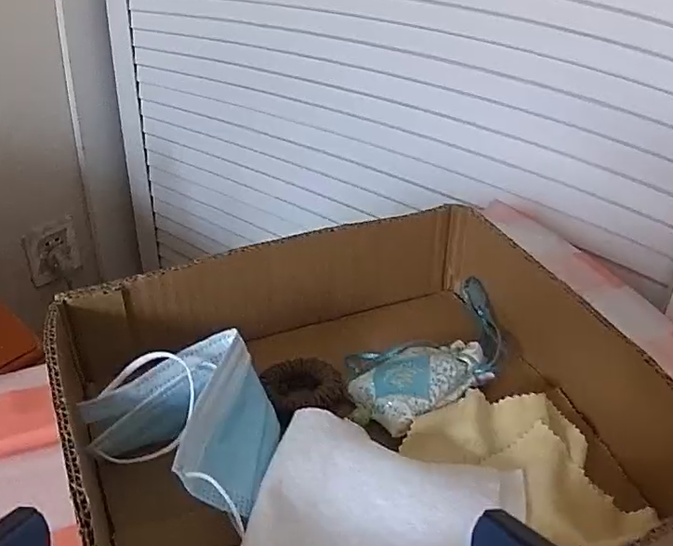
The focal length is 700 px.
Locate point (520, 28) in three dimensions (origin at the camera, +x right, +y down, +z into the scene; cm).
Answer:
(14.5, -19.2, 50.6)

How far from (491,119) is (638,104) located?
0.433 feet

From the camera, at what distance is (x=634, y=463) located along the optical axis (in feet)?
1.012

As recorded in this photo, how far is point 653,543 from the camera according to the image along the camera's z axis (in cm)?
20.9

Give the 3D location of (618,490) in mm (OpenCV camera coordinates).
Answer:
(140, 102, 308)

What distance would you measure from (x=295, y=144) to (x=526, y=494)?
518 mm

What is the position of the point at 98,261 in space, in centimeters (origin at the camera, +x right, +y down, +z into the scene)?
(-36.5, -2.2, 102.6)

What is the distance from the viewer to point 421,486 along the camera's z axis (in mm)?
280

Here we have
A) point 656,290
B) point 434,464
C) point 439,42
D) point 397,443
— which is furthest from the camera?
point 439,42

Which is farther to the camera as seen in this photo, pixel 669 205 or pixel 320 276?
pixel 669 205

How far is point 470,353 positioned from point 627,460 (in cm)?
10.0

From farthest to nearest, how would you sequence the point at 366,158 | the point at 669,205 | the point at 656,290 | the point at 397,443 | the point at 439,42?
the point at 366,158 > the point at 439,42 > the point at 656,290 > the point at 669,205 > the point at 397,443

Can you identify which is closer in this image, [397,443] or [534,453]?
[534,453]

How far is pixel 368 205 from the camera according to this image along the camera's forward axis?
0.699 m

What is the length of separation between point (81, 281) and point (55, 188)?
16.4 cm

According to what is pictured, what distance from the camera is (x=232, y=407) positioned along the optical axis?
29.9 cm

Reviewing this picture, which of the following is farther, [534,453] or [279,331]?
[279,331]

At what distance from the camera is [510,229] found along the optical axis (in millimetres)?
546

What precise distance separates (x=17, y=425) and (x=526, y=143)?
43.0 centimetres

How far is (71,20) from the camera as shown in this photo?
2.722ft

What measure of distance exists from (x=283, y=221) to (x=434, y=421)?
50.4 cm

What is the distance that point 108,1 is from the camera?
836 mm

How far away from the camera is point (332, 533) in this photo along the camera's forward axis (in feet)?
0.866
